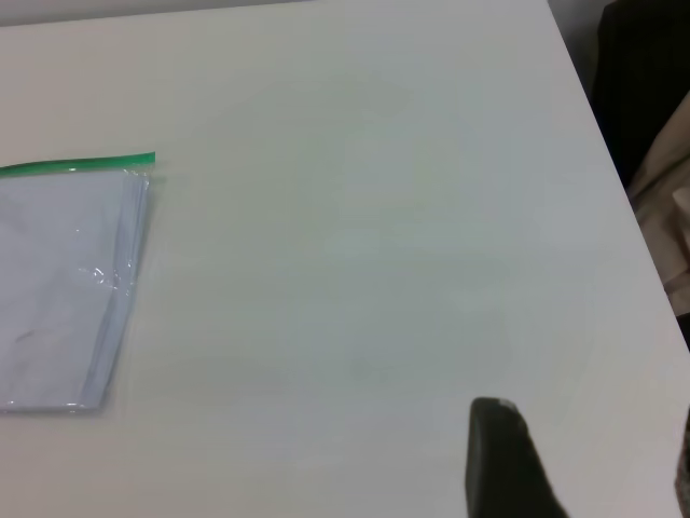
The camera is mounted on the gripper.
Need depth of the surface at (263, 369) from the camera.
It's 50.9cm away.
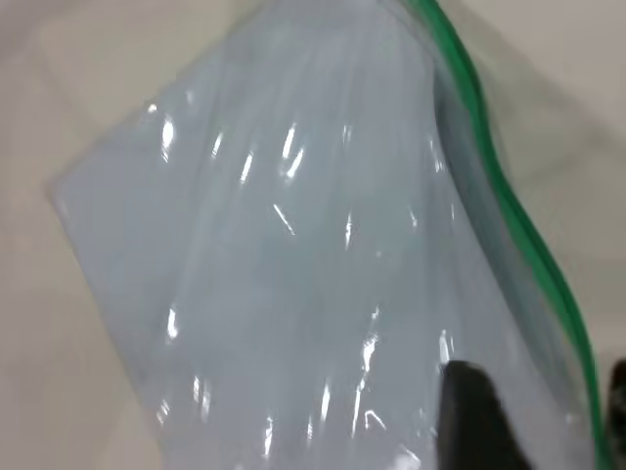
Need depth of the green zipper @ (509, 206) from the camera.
It's 25.6cm away.
